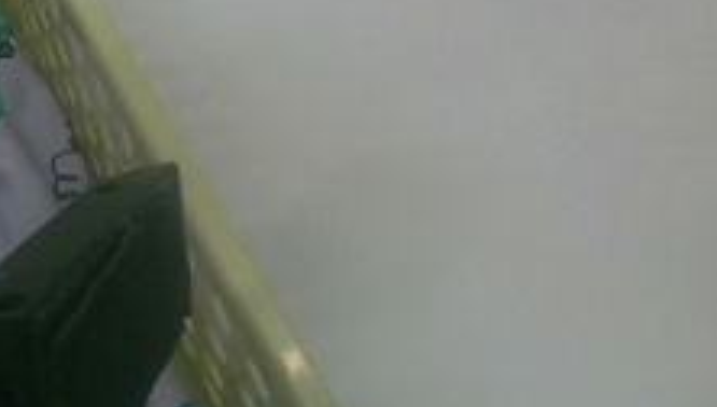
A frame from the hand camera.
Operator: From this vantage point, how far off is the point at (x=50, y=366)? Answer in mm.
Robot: 66 mm
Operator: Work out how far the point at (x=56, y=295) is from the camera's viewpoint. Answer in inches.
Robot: 2.7 in
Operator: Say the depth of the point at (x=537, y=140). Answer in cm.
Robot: 26.7 cm
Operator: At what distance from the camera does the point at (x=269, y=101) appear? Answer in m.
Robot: 0.256 m
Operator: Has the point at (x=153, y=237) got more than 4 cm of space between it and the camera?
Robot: Yes
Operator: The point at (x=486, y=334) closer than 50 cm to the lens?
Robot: Yes
